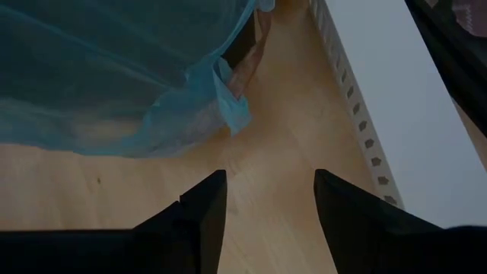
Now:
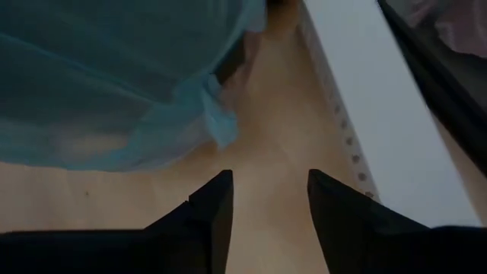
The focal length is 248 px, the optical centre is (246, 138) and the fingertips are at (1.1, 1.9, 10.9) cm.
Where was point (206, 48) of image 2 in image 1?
[216, 28]
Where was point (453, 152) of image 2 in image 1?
[474, 138]
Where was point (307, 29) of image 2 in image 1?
[319, 9]
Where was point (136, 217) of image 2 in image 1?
[145, 207]
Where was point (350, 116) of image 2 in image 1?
[364, 100]
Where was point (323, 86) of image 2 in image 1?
[336, 69]
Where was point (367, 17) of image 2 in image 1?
out of view
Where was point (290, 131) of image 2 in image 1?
[301, 117]
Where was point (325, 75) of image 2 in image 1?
[338, 58]
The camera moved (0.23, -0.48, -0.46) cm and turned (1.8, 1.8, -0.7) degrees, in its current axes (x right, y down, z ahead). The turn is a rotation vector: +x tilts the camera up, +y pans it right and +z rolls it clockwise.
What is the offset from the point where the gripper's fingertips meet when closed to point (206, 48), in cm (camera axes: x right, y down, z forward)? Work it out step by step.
Same point in image 1: (216, 28)
Lens distortion: small
With the camera's turn undone = (216, 28) rotated by (-1.8, -1.8, 0.7) degrees = (210, 36)
Disparity in y = 36 - 48 = -12 px
Pixels from centre = 36 - 138 = -102 px
Depth = (focal length * move down - pixels from centre * move ahead) / disparity = (248 * (-0.48) - (-102) * (-0.46)) / (-12) = (-119.04 - 46.92) / (-12) = -165.96 / (-12) = 13.8 cm
Right of the camera = (x - centre x) * depth / focal length = (206 - 246) * 13.8 / 248 = -2.2 cm
Down from the camera = (y - centre y) * depth / focal length = (48 - 138) * 13.8 / 248 = -5.0 cm
From the fingertips = (right, down, depth) - fingertips = (-2.2, -5.0, 13.8) - (1.1, 1.9, 10.9) = (-3.3, -6.9, 2.9) cm
If I closed now, would that point be between the fingertips? no
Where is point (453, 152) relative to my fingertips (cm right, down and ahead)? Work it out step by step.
Same point in image 1: (474, 138)
Lens distortion: small
With the camera's turn undone = (474, 138) rotated by (-1.8, -1.8, 0.7) degrees = (460, 148)
Disparity in x = 460 - 453 = 7 px, too small to triangulate
Depth: about 20.0 cm
Right of the camera: about 17.0 cm
Down from the camera: about 1.1 cm
From the fingertips = (right, down, depth) - fingertips = (17.0, 1.1, 20.0) - (1.1, 1.9, 10.9) = (15.9, -0.8, 9.1) cm
If I closed now, would that point be between the fingertips? no
